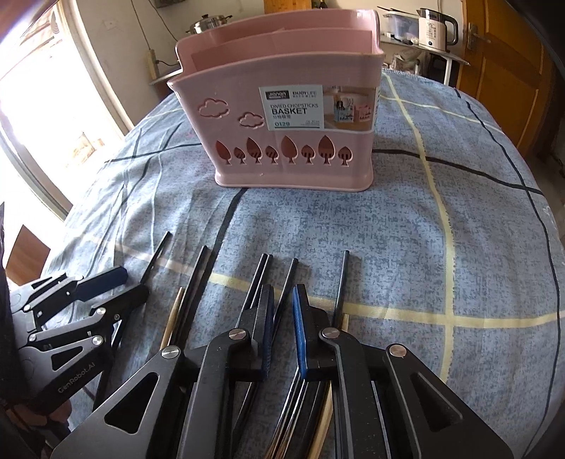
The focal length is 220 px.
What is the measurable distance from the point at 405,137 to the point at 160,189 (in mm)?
277

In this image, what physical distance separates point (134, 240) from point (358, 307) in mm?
205

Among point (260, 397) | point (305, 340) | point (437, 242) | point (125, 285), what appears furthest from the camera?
point (125, 285)

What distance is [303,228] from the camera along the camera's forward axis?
6.08 inches

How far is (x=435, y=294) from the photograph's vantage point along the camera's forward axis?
0.362 feet

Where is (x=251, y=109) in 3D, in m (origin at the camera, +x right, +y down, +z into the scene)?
(-0.020, -0.085, 0.126)

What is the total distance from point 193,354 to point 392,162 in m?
0.21

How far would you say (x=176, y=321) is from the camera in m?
0.13

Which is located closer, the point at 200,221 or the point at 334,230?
the point at 334,230

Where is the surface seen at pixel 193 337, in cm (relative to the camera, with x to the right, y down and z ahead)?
(-5.8, 6.6, 12.6)

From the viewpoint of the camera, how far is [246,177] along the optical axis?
0.602 ft

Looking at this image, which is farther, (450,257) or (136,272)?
(136,272)

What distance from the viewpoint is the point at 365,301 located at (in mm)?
120

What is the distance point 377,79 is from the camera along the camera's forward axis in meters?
0.09

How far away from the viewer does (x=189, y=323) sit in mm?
131

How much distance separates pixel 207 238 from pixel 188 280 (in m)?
0.04

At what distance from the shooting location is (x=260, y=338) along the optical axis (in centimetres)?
7.6

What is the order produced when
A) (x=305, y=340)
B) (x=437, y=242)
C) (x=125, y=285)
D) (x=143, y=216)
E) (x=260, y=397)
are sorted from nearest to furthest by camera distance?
(x=305, y=340) < (x=260, y=397) < (x=437, y=242) < (x=125, y=285) < (x=143, y=216)

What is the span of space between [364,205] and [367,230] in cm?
2.3

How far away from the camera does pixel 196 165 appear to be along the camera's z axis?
222mm

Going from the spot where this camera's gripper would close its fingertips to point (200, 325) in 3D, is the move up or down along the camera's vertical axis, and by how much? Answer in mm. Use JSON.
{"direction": "down", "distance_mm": 22}

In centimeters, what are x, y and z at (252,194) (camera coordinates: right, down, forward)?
(-2.4, -3.6, 18.1)

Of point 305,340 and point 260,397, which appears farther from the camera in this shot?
point 260,397

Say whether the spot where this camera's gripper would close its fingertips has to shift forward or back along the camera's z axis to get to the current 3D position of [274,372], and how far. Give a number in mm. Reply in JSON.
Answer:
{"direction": "back", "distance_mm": 21}

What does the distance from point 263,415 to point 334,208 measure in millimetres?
150

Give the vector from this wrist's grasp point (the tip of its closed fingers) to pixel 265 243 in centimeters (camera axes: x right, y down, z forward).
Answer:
(-1.2, -3.2, 2.5)

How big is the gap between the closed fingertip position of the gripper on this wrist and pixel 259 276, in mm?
22
